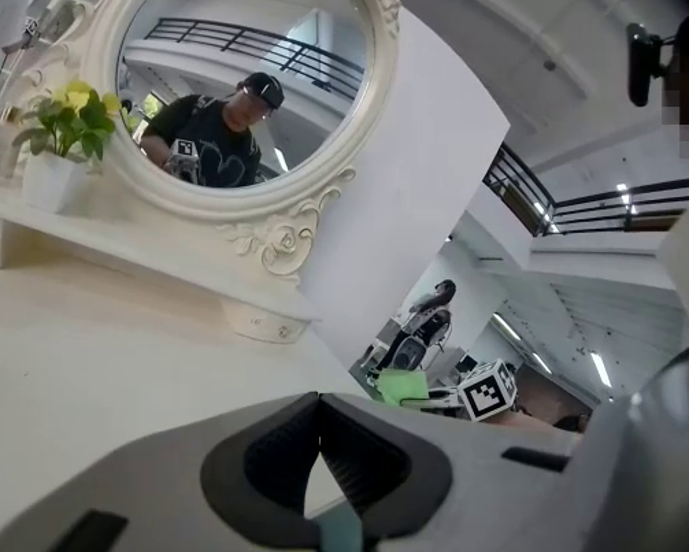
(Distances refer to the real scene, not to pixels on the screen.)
the point at (143,160) distance from the point at (332,304): 24.3 inches
camera distance difference the point at (439,165) vs the point at (143,160): 20.1 inches
farther target (the point at (195,282), the point at (210,189)): the point at (210,189)
measured depth of the point at (186,207): 10.8 inches
the point at (414,121) depth value: 24.5 inches
the point at (332,304) range from camera: 27.3 inches
Euclidean distance the point at (439,165) to the point at (414,121): 7.1 inches
